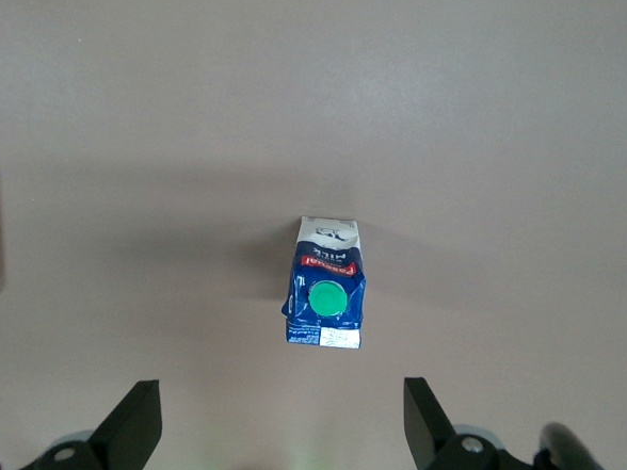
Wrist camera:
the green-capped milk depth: 377 millimeters
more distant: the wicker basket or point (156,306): not in the image
